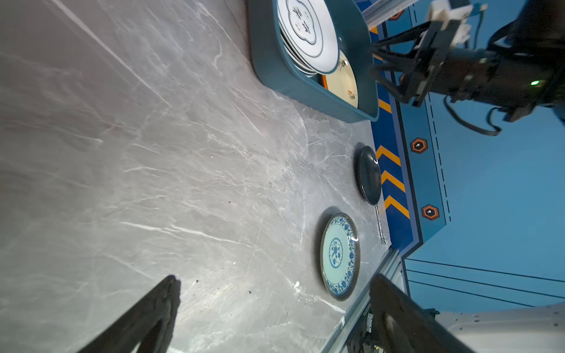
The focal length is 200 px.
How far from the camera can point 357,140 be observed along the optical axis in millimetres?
546

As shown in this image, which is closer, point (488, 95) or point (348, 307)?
point (488, 95)

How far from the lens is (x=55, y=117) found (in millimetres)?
150

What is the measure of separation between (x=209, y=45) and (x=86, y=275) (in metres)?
0.254

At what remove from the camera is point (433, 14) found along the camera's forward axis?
304 millimetres

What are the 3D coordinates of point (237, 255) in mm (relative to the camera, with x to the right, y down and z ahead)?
(-47, 96, 245)

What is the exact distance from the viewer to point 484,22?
0.493 m

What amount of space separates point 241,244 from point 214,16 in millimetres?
280

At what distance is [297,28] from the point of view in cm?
32.6

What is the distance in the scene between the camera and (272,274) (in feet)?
0.915

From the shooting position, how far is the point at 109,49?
17.8 cm

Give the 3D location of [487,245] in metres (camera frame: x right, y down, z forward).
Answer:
(0.580, 0.185, 0.540)

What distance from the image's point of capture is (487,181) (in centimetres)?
52.5

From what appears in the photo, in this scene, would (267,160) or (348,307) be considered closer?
(267,160)

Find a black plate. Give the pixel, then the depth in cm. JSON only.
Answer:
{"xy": [369, 174], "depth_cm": 55.9}

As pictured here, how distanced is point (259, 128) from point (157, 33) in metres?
0.151

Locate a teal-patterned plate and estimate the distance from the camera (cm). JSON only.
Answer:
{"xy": [340, 256], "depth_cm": 40.9}

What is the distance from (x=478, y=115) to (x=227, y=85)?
654mm

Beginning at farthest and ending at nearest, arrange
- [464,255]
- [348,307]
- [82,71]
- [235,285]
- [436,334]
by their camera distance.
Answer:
[464,255]
[348,307]
[235,285]
[82,71]
[436,334]
